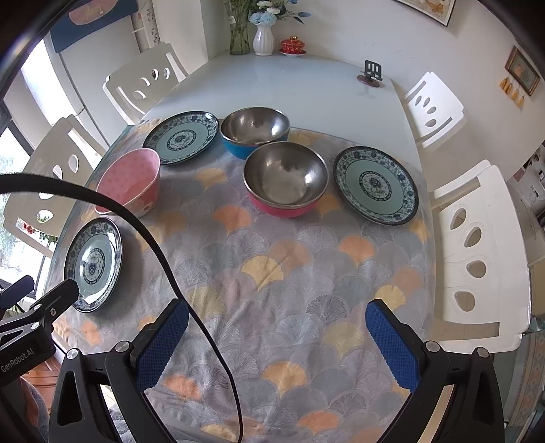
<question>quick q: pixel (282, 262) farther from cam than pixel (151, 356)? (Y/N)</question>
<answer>Y</answer>
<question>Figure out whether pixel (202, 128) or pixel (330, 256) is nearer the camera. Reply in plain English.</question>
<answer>The closer one is pixel (330, 256).</answer>
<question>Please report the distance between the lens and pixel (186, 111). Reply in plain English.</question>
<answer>It's roughly 44.1 centimeters from the lens.</answer>
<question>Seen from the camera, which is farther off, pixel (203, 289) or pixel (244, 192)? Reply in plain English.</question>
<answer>Pixel (244, 192) lies farther out.</answer>
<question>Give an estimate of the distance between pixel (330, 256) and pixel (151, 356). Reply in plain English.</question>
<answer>Around 27.0 centimeters.</answer>
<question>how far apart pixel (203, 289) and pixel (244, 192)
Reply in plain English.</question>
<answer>About 16.7 centimeters, straight-line.</answer>
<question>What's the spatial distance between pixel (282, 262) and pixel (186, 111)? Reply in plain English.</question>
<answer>45.9 centimeters or so.</answer>
